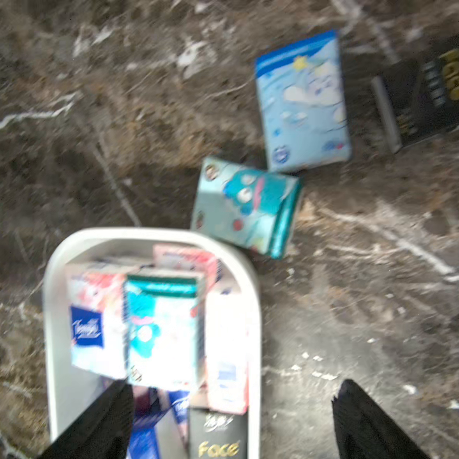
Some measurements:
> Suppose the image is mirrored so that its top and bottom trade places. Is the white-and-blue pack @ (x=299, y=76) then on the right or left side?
Right.
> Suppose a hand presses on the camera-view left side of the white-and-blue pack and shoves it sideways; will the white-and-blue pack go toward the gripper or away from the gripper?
Away from the gripper.
